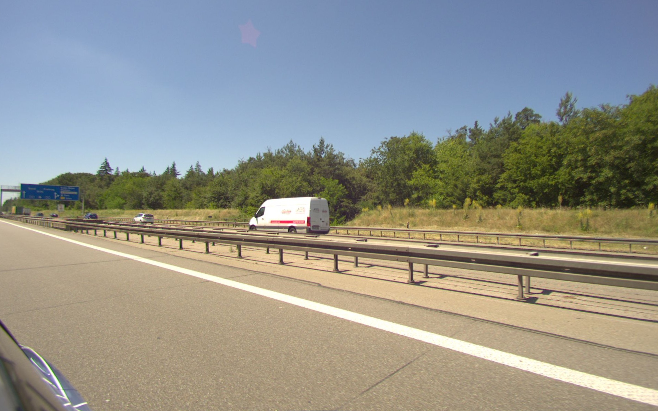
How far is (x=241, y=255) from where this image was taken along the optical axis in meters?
12.0

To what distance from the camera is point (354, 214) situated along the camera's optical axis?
19370 millimetres

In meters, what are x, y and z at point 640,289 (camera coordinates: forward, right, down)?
(4.45, 4.12, 1.07)

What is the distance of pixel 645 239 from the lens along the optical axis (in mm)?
19792

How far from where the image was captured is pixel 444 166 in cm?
4364

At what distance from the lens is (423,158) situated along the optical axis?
48300mm

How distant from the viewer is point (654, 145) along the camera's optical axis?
34771 millimetres

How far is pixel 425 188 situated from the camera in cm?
4334

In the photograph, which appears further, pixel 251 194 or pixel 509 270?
pixel 251 194

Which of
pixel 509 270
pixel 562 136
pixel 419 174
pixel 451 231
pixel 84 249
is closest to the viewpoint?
pixel 509 270

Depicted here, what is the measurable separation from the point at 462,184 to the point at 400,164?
29.5ft

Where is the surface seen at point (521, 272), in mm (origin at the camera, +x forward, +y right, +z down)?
(5241, 3026, 1015)

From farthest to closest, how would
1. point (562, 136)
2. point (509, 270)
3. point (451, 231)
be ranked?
point (562, 136), point (451, 231), point (509, 270)

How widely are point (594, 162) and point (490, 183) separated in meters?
10.2

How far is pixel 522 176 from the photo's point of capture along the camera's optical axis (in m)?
35.4

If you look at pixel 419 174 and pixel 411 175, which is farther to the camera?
pixel 411 175

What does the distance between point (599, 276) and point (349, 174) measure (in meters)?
67.7

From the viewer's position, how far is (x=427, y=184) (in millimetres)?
43035

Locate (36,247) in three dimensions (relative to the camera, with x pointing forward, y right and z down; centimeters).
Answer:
(1545, -1299, 191)

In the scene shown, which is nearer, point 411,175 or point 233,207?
point 411,175

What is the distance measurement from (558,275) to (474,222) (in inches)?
946

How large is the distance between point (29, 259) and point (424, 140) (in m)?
45.5

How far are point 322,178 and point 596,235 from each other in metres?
45.1
